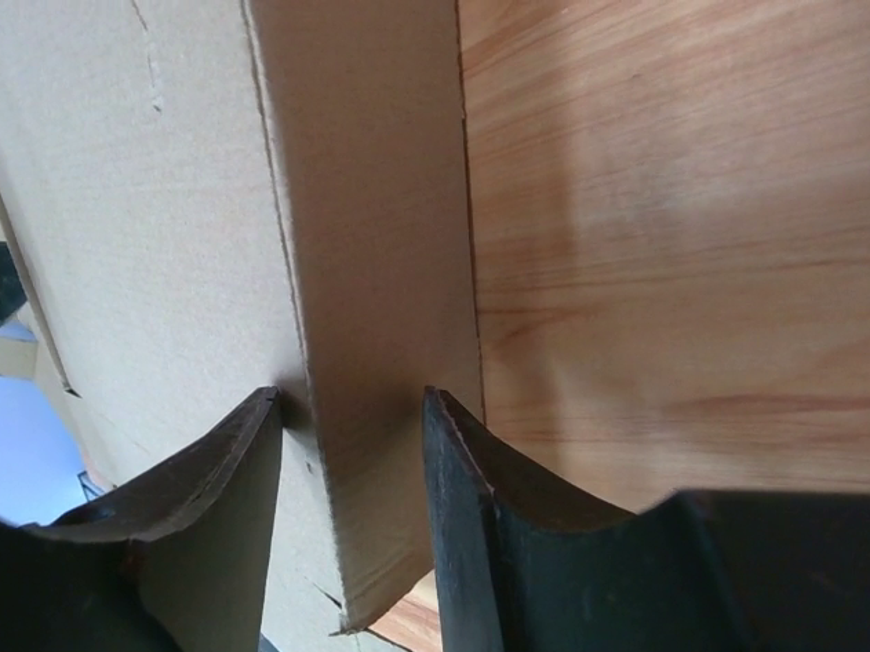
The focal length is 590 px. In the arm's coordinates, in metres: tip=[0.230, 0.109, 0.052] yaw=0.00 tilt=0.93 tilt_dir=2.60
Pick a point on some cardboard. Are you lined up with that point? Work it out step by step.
Cardboard: pixel (219, 145)
Spot straight below the gripper: (446, 345)
Offset right in the image ≈ -0.013 m
Offset up in the image ≈ 0.063 m
Image right, in the arm's axes = (cos(yaw), sin(yaw)) = (cos(0.00), sin(0.00)) = (1.000, 0.000)
Image up, in the arm's axes = (-sin(yaw), cos(yaw)) = (0.000, 1.000)
Move = offset right × image right + offset up × image up = -0.013 × (1.000, 0.000) + 0.063 × (0.000, 1.000) = (-0.013, 0.063) m
Goal = tip + move = (0.230, 0.109) + (-0.013, 0.063) = (0.217, 0.172) m
Distance to move = √((-0.013)² + 0.063²) = 0.064 m
Lined up (within 0.02 m)? 0.064 ≥ 0.02, so no
